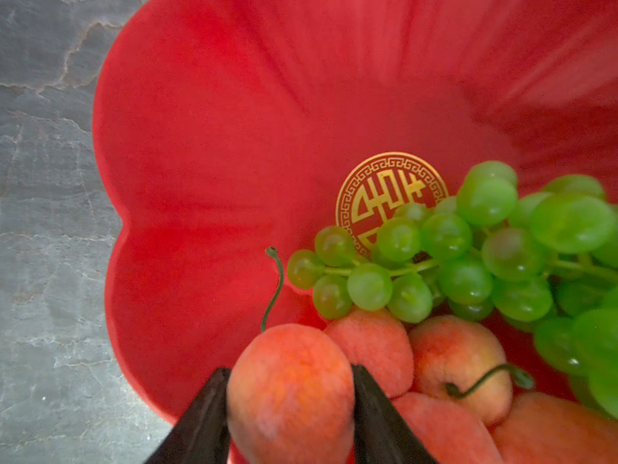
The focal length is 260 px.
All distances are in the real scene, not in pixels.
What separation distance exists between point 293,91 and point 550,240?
0.116 metres

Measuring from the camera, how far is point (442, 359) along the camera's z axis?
0.112 m

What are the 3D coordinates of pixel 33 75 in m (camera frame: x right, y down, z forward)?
(-0.157, -0.083, 0.136)

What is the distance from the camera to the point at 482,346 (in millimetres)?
113

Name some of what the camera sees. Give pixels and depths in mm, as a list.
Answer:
- fruit bowl (226, 120): 118 mm
- grapes (488, 248): 104 mm
- table (6, 201): 139 mm

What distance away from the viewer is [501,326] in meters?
0.131

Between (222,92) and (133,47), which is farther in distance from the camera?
(222,92)

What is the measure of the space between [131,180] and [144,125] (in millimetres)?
21

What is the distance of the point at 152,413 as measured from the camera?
149mm

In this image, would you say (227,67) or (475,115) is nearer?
(227,67)

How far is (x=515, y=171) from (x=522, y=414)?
0.104 meters

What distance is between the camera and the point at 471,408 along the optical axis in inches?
4.10

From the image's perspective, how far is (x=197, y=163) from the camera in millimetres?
114

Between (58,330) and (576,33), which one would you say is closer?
(576,33)

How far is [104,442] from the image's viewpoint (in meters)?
0.150

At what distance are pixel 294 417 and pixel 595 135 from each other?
16.9 centimetres

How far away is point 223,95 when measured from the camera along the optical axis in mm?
113

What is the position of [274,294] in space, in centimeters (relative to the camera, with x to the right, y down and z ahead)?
(-1.9, 3.2, 14.1)
